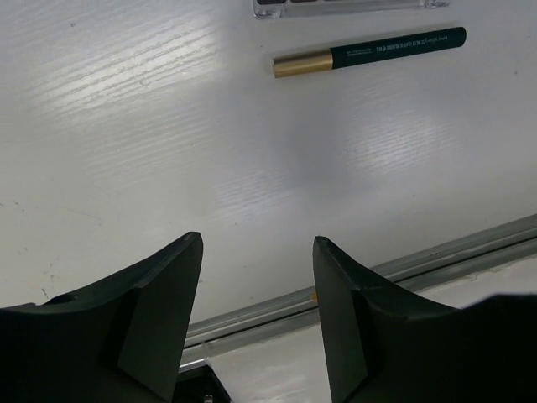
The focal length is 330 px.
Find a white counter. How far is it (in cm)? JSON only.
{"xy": [167, 126], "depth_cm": 23.7}
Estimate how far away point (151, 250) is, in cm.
28.1
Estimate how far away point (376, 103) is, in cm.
24.3
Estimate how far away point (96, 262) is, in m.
0.28
